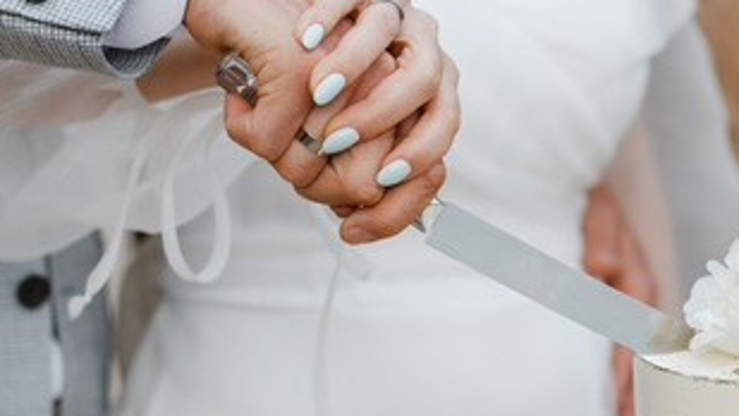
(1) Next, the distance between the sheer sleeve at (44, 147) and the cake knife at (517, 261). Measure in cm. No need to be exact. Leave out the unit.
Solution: 47
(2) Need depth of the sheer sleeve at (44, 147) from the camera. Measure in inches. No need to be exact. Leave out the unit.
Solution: 72
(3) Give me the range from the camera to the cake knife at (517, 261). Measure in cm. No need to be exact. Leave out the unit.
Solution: 146
